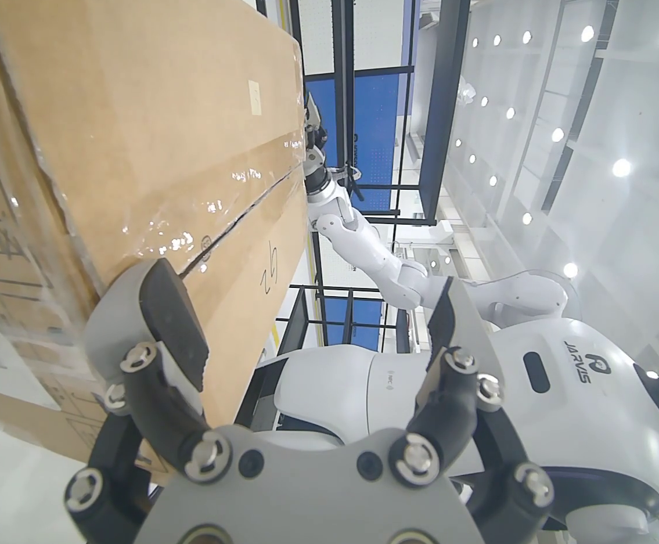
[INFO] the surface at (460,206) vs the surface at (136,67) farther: the surface at (460,206)
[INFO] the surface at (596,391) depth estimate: 365 mm
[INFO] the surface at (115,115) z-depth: 78 mm
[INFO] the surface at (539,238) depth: 4727 mm
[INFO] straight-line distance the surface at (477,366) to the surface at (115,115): 131 mm
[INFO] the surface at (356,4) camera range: 2284 mm
